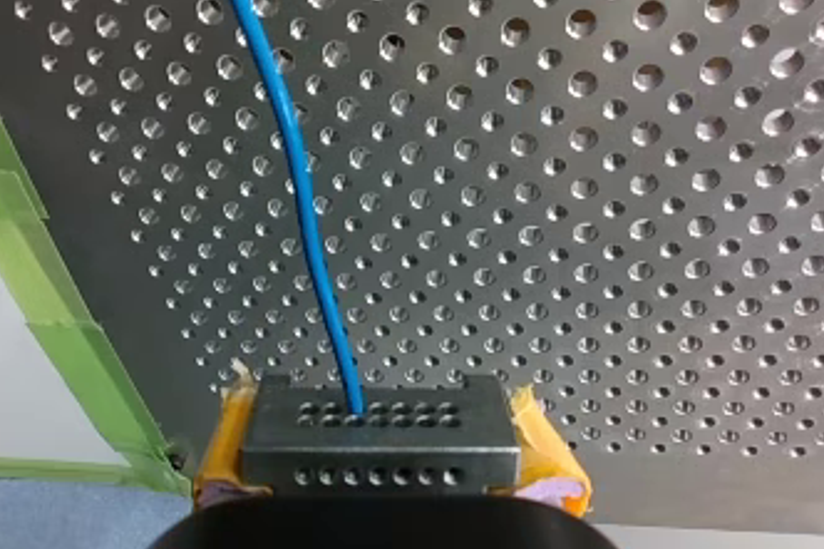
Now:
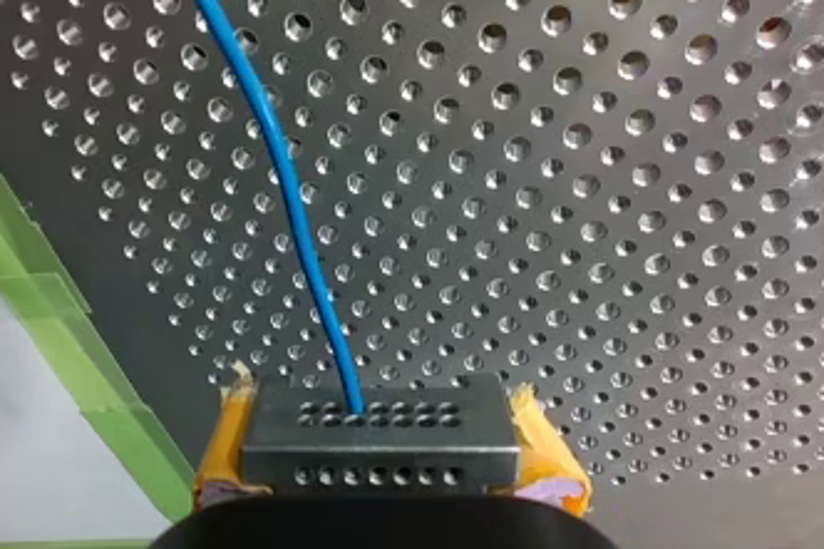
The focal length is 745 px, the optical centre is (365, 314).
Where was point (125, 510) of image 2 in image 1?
[66, 434]
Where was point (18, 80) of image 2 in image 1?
out of view
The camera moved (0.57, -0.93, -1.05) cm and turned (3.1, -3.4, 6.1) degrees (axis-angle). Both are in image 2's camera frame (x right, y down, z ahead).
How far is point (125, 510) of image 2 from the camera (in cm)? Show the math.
Match in image 1: (66, 434)
Lens distortion: small
Without the rotation = (66, 434) rotated by (-3.1, 3.4, -6.1) degrees = (129, 501)
Disparity in y = 501 - 510 = -9 px, too small to triangulate
Depth by eye: about 48.5 cm
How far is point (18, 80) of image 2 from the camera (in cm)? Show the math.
Match in image 1: out of view, so can't triangulate
Depth by eye: about 28.1 cm
